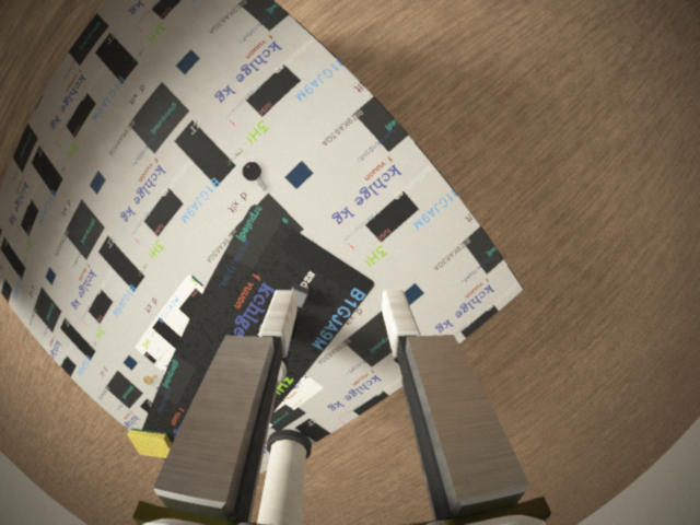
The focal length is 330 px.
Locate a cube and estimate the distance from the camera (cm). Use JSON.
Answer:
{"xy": [300, 294], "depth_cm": 46.7}

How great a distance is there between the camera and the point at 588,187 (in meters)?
1.197

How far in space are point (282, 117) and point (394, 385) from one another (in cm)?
46.9

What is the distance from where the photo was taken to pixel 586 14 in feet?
3.065

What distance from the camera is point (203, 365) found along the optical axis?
53.0 cm

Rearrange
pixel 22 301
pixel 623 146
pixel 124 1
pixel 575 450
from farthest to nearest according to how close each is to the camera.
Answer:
pixel 575 450 → pixel 623 146 → pixel 22 301 → pixel 124 1

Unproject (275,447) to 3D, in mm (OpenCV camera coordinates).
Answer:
(-143, 353, 552)

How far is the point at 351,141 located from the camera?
427 mm

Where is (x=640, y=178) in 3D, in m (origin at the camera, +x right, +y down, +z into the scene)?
(1.470, -0.424, 1.183)

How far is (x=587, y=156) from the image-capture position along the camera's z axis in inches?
45.40

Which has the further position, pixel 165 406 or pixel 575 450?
pixel 575 450

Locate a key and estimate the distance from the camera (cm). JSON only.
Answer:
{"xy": [253, 174], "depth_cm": 43.2}

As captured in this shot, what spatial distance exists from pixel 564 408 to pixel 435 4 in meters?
2.234

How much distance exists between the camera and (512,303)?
1355mm

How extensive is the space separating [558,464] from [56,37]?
10.443 ft

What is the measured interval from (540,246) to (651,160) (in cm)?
87.3

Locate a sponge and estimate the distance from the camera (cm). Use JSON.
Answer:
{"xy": [151, 442], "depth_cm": 56.9}

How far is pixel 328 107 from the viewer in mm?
411

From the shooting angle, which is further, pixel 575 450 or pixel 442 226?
pixel 575 450

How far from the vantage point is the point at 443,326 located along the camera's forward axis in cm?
52.0
